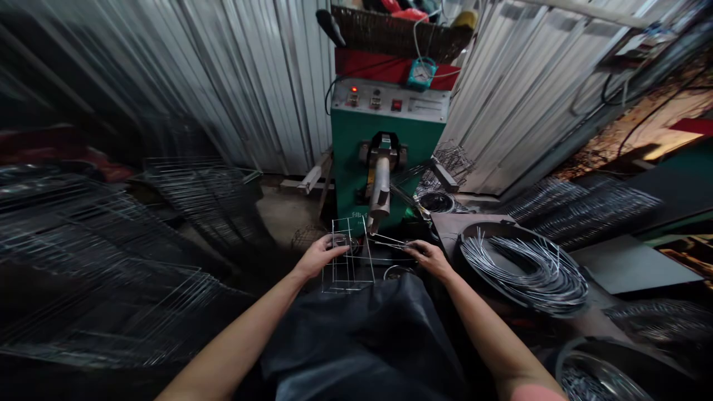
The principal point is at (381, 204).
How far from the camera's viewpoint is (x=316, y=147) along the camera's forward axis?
123.3 centimetres

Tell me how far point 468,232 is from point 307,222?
39.70 inches

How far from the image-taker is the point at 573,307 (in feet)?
1.619

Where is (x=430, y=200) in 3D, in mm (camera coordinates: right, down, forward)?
(342, -34, 1226)

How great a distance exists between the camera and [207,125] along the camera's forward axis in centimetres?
111.5

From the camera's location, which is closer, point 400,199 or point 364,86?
point 364,86

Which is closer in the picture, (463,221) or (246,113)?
(463,221)

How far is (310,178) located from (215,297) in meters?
0.593

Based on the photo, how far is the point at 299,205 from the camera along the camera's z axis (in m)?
1.413

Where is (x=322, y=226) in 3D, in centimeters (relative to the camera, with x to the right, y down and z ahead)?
(-42.2, 21.4, 126.4)

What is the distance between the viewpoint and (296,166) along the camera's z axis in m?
1.390

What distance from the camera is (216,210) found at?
0.714 metres

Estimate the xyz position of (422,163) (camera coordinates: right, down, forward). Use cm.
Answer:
(15.0, -19.4, 63.5)

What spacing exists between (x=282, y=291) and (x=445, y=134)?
1.321 m

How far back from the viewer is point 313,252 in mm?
362

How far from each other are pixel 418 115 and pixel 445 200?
0.826 metres

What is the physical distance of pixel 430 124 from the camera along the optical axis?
545 mm

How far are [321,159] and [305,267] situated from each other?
451mm

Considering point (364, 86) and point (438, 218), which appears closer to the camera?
point (364, 86)

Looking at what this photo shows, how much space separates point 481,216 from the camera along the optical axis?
0.923 metres

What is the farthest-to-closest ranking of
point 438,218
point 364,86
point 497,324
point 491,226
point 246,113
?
point 246,113 > point 438,218 > point 491,226 > point 364,86 > point 497,324

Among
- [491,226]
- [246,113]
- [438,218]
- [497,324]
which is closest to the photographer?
[497,324]

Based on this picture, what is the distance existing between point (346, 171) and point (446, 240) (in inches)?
21.78
